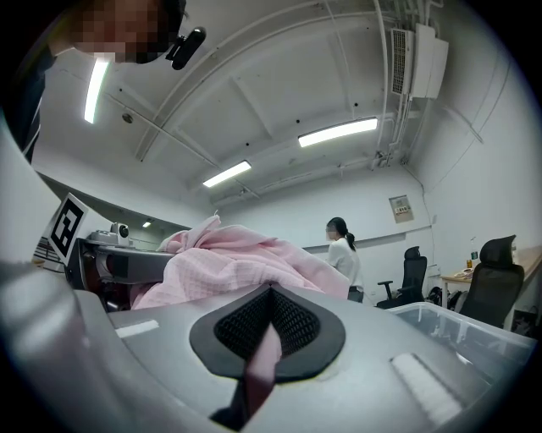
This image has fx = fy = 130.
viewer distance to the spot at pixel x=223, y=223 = 4.04 m
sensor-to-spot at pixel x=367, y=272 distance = 2.03 m
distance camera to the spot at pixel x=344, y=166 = 2.26 m
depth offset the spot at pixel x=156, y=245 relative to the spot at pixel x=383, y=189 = 3.35 m
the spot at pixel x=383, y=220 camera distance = 2.06 m
